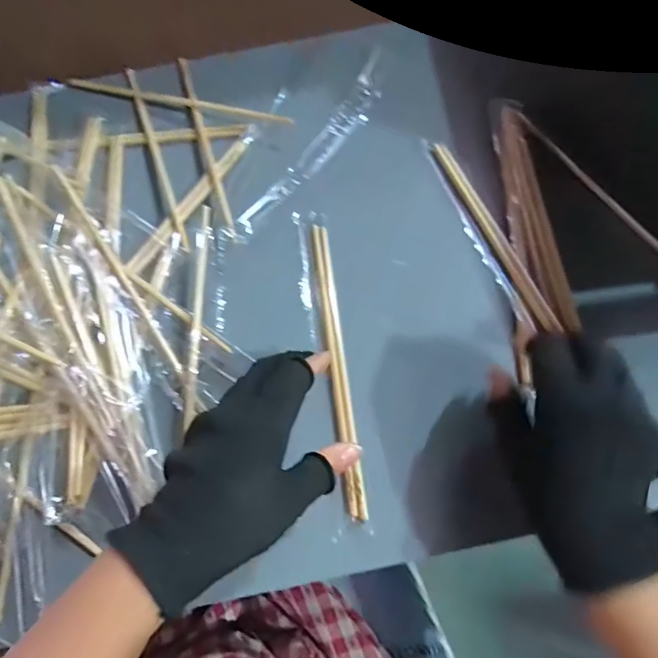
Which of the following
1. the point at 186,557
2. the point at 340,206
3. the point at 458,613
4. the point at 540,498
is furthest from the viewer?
the point at 458,613

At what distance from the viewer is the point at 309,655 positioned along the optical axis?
39.1 cm

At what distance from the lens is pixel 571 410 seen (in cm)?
27.7

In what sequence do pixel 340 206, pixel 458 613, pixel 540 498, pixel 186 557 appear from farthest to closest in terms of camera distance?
1. pixel 458 613
2. pixel 340 206
3. pixel 540 498
4. pixel 186 557

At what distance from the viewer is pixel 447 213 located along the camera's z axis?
1.396ft

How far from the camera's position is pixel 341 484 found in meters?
0.352

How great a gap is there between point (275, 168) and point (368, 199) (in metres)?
0.089

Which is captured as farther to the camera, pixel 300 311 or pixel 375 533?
pixel 300 311

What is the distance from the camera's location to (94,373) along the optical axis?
1.190 feet

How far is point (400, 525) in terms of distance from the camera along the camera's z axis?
34.4cm

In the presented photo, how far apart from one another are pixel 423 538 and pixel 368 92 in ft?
1.308

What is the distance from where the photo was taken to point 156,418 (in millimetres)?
367

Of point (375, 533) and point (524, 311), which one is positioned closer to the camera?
point (375, 533)

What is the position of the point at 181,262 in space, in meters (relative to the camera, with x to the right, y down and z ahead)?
(-0.125, -0.056, 0.408)

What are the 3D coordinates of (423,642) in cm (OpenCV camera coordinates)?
(7.9, 26.4, 40.7)

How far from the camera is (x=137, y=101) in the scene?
473 millimetres

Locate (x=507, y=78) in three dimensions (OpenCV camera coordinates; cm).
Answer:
(18.0, -25.3, 48.7)

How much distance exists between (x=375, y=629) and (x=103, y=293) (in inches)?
13.84

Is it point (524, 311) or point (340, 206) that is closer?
point (524, 311)

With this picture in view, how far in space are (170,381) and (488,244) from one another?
28.4cm

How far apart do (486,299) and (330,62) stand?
0.939 feet

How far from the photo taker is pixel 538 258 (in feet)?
1.308

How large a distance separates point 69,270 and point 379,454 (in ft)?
0.953
